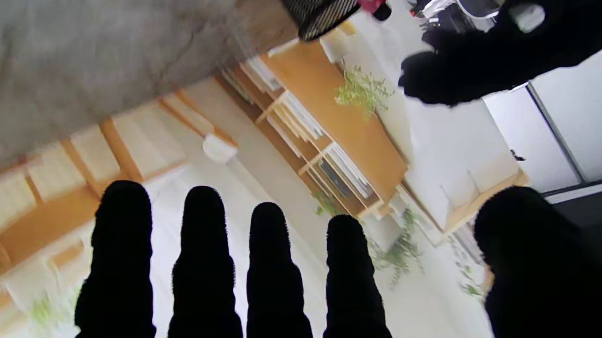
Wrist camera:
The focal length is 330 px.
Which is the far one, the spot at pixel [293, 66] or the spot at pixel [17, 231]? the spot at pixel [293, 66]
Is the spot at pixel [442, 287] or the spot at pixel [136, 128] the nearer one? the spot at pixel [136, 128]
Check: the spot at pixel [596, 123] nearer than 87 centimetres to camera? no
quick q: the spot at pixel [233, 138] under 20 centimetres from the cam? no
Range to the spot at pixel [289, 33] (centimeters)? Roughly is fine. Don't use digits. fifty-nine centimetres
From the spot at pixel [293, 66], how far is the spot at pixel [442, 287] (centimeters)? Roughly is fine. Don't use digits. forty-nine centimetres
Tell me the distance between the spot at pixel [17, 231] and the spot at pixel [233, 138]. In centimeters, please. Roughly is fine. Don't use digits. twenty-nine centimetres
